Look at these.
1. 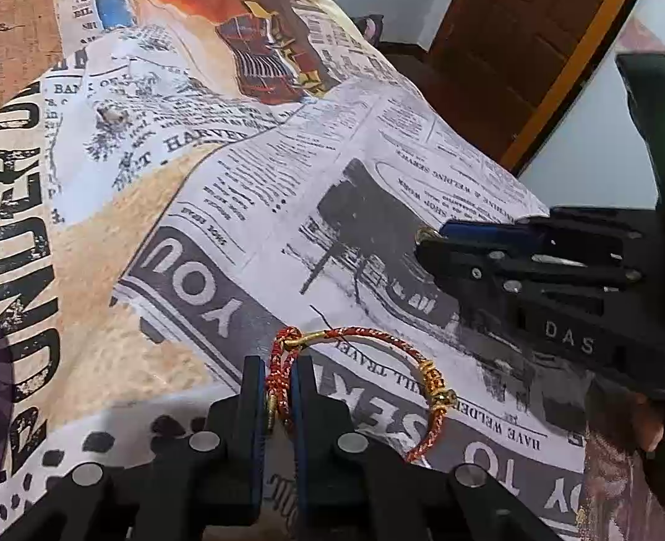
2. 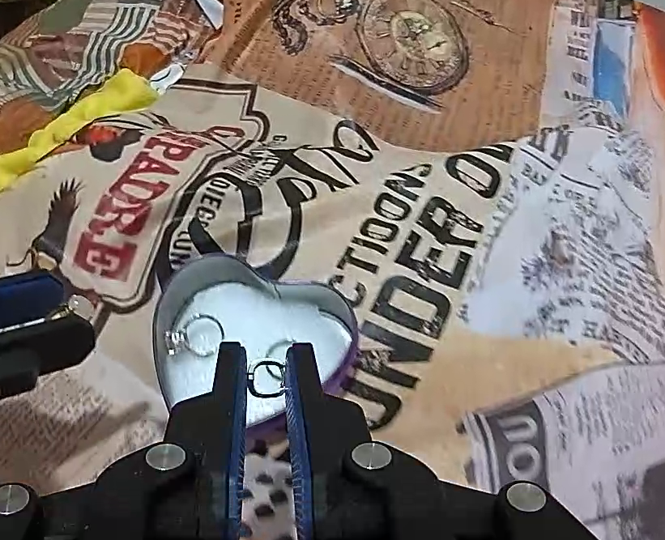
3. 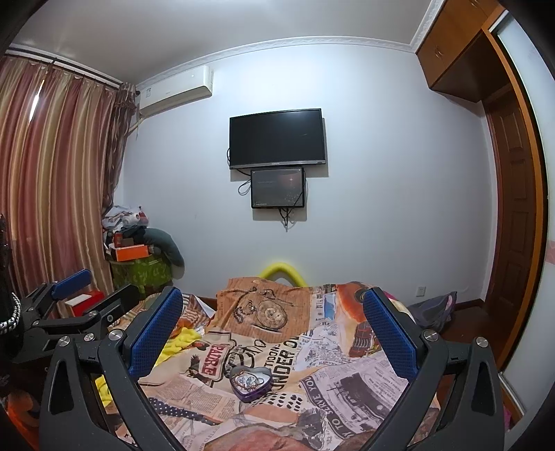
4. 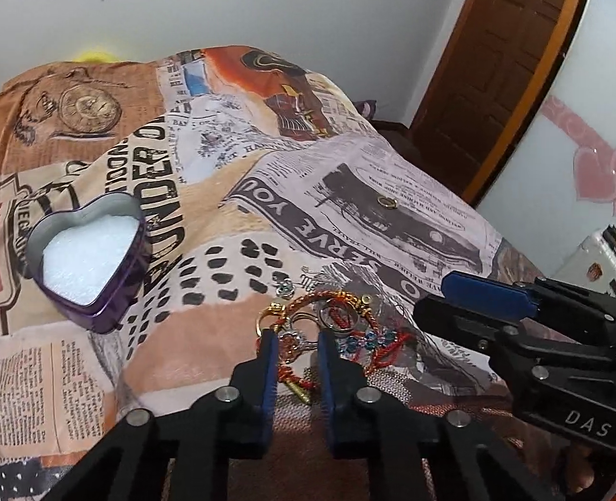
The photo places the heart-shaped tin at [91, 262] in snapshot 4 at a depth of 161 millimetres.
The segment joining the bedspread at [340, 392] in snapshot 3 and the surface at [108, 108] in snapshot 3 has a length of 2747 millimetres.
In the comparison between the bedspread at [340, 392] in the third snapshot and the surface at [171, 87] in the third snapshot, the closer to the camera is the bedspread at [340, 392] in the third snapshot.
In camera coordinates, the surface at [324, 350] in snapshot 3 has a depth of 528 millimetres.
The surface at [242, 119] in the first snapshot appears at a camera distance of 209 millimetres.
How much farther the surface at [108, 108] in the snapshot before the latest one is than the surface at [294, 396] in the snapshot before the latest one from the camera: 1171 millimetres.
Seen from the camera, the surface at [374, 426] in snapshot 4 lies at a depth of 66 millimetres.
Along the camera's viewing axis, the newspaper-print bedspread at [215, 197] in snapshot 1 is 148 millimetres out.
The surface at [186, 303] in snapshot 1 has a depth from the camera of 119 millimetres.
